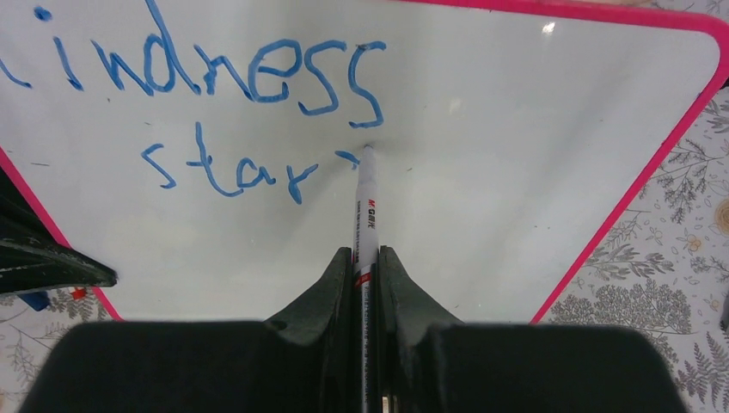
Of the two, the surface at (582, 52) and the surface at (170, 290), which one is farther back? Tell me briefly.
The surface at (170, 290) is the more distant one.

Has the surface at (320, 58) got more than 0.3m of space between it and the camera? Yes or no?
No.

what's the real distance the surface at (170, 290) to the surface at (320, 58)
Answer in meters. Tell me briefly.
Approximately 0.213m.

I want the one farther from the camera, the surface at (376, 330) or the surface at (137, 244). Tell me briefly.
My answer is the surface at (137, 244).

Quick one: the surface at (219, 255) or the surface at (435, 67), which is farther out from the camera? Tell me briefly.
The surface at (219, 255) is further.

